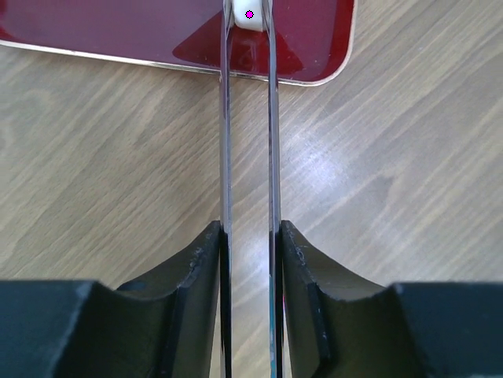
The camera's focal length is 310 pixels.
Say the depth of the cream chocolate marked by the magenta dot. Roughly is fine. 19 centimetres
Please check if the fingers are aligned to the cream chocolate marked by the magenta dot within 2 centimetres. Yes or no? No
